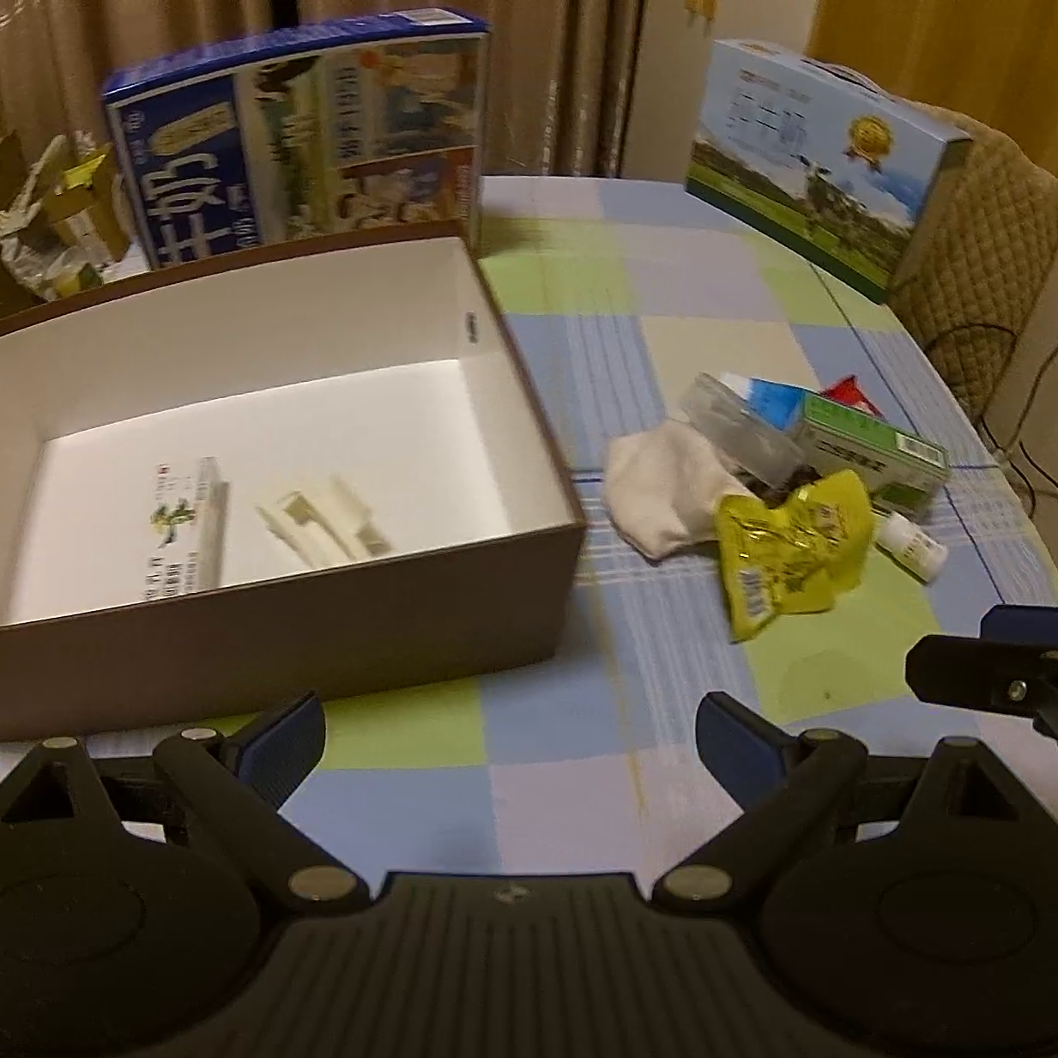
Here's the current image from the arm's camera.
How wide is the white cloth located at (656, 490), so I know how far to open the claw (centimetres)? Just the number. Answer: 8
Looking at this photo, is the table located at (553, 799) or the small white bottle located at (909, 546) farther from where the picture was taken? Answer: small white bottle
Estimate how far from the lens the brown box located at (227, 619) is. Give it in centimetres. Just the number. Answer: 22
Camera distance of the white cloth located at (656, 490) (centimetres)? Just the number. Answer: 37
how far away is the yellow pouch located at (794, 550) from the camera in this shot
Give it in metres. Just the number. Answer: 0.33
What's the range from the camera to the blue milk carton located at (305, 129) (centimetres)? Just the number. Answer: 38
